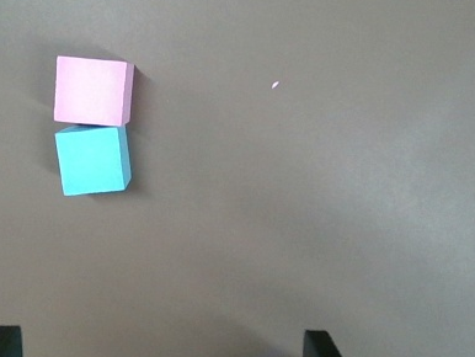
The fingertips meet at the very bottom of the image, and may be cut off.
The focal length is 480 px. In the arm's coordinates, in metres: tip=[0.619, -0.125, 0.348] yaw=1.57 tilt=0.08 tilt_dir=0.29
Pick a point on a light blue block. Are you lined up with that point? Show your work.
Light blue block: at (92, 153)
Spot straight below the gripper: (176, 176)
Error right in the image ≈ -0.076 m
Error up in the image ≈ 0.035 m
Image right, in the arm's axes = (cos(yaw), sin(yaw)) = (cos(1.57), sin(1.57)) = (0.001, 1.000)
Image up, in the arm's axes = (-sin(yaw), cos(yaw)) = (-1.000, 0.001)
Move = error right × image right + error up × image up = -0.076 × (0.001, 1.000) + 0.035 × (-1.000, 0.001) = (-0.035, -0.076) m
Goal = tip + move = (0.619, -0.125) + (-0.035, -0.076) = (0.584, -0.201) m
Distance to move = √((-0.035)² + (-0.076)²) = 0.084 m
Lined up (within 0.02 m)? 0.084 ≥ 0.02, so no
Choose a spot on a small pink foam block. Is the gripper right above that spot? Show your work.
Small pink foam block: at (92, 88)
Spot straight below the gripper: (176, 176)
Error right in the image ≈ -0.073 m
Error up in the image ≈ 0.095 m
Image right, in the arm's axes = (cos(yaw), sin(yaw)) = (cos(1.57), sin(1.57)) = (0.001, 1.000)
Image up, in the arm's axes = (-sin(yaw), cos(yaw)) = (-1.000, 0.001)
Move = error right × image right + error up × image up = -0.073 × (0.001, 1.000) + 0.095 × (-1.000, 0.001) = (-0.095, -0.073) m
Goal = tip + move = (0.619, -0.125) + (-0.095, -0.073) = (0.524, -0.198) m
Distance to move = √((-0.095)² + (-0.073)²) = 0.120 m
Lined up (within 0.02 m)? 0.120 ≥ 0.02, so no
